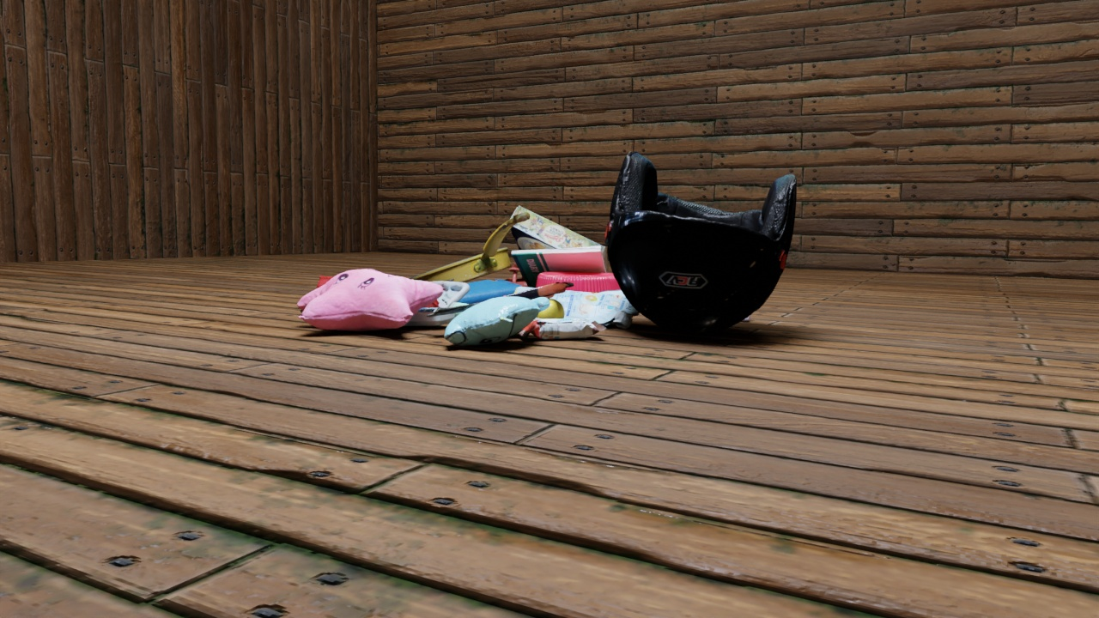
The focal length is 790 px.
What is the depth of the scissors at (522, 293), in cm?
102.5
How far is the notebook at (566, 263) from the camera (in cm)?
138.1
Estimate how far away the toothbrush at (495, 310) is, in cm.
108.1
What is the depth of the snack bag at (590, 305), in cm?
113.6
